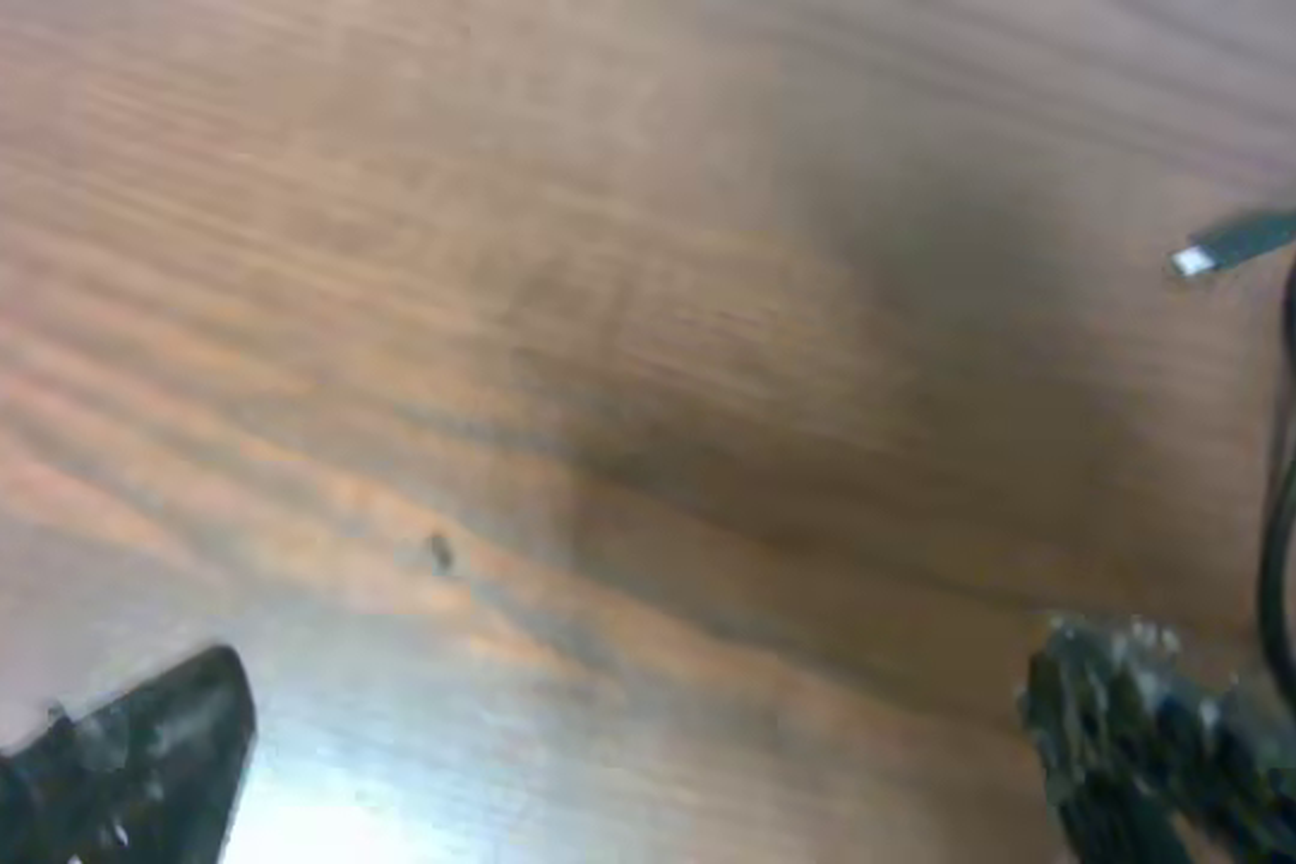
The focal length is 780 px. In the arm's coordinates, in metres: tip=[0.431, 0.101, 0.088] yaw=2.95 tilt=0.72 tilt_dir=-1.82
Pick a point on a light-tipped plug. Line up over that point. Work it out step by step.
Light-tipped plug: at (1225, 248)
Spot straight below the gripper: (594, 686)
Offset right in the picture ≈ 0.177 m
Offset up in the picture ≈ 0.120 m
Picture right, in the arm's axes = (cos(yaw), sin(yaw)) = (cos(2.95), sin(2.95)) = (-0.982, 0.190)
Picture up, in the arm's axes = (-sin(yaw), cos(yaw)) = (-0.190, -0.982)
Move = offset right × picture right + offset up × picture up = 0.177 × (-0.982, 0.190) + 0.120 × (-0.190, -0.982) = (-0.197, -0.084) m
Target = tip + move = (0.431, 0.101) + (-0.197, -0.084) = (0.234, 0.017) m
Length of the move = √((-0.197)² + (-0.084)²) = 0.214 m
Lined up to begin with (within 0.02 m)? 0.214 ≥ 0.02, so no
